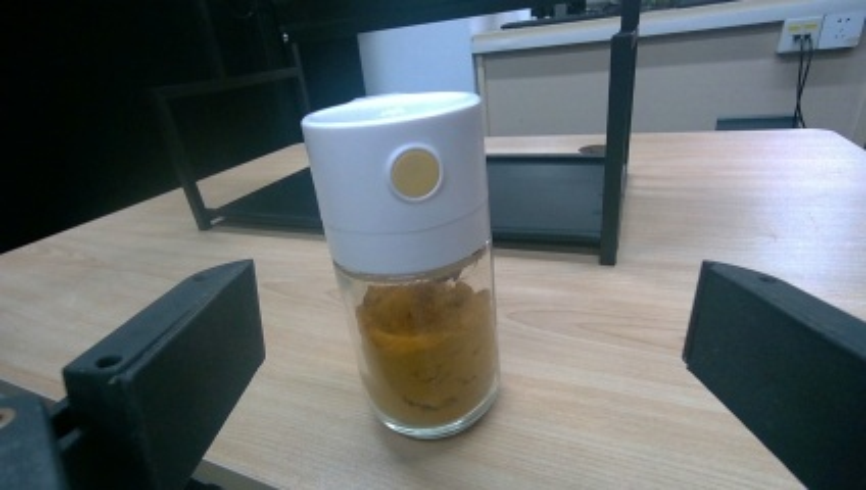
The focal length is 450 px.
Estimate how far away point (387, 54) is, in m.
1.81
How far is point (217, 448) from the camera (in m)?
0.20
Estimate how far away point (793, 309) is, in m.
0.07
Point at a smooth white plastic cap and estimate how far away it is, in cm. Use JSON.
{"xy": [395, 145], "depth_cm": 12.7}
